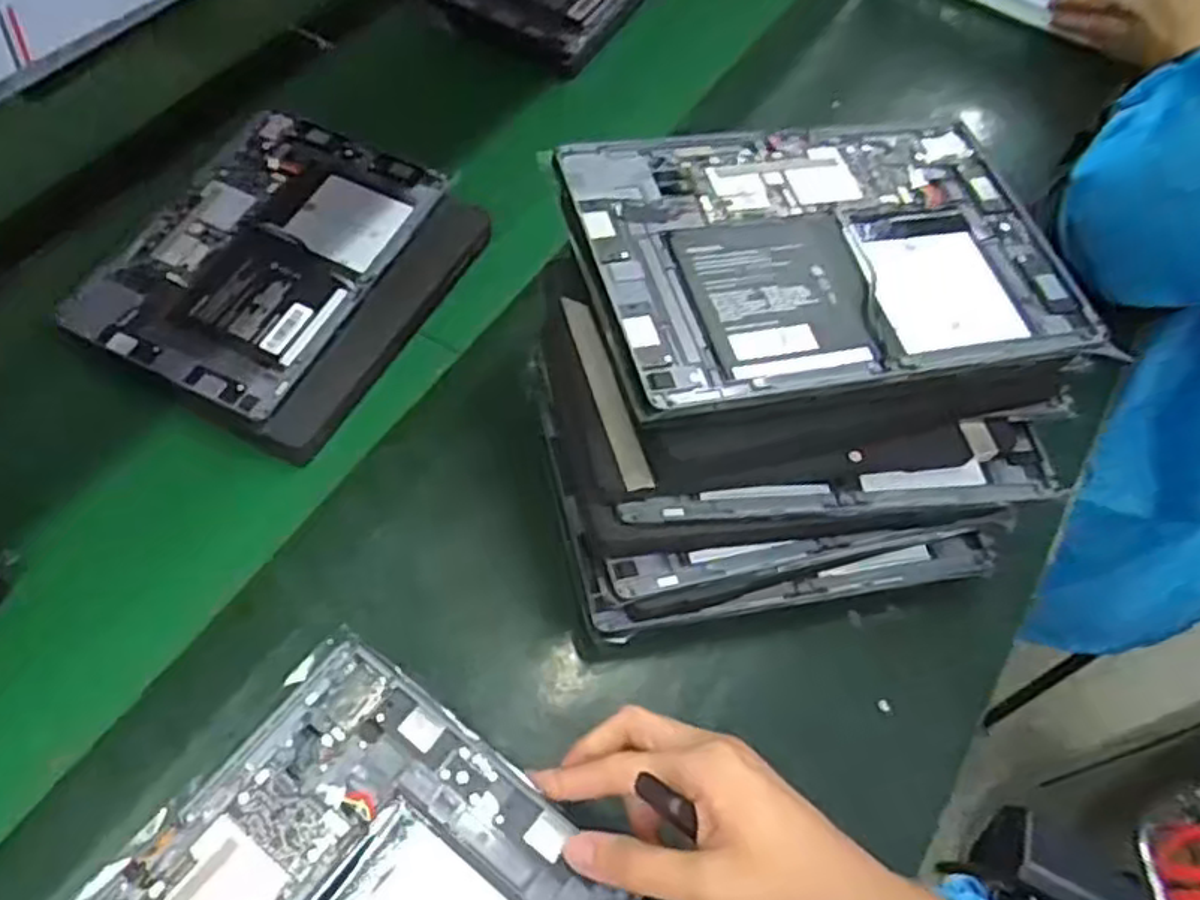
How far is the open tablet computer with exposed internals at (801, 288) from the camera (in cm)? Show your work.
Edge pixels: (553, 151), (1119, 354)
Real size ≈ 31.2 cm
Size in pixels = √((1119 - 553)² + (354 - 151)²) = 601 px
Focal length ≈ 860 px
Depth = focal length · real size / size in pixels = 860 · 31.2 / 601 = 44.6 cm
